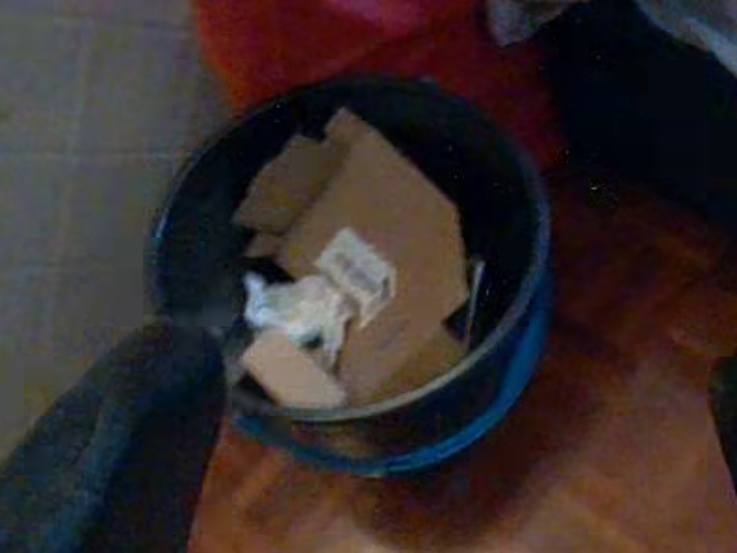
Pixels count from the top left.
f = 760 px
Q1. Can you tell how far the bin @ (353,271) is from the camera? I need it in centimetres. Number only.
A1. 69

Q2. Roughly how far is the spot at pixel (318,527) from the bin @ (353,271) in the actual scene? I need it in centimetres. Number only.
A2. 28

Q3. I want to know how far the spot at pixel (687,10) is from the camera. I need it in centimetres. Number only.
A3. 60

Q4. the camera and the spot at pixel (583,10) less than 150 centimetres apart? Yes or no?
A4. yes

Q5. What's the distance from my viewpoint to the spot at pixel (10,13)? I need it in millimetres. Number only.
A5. 567

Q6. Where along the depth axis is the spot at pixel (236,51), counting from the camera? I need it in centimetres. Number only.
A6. 59

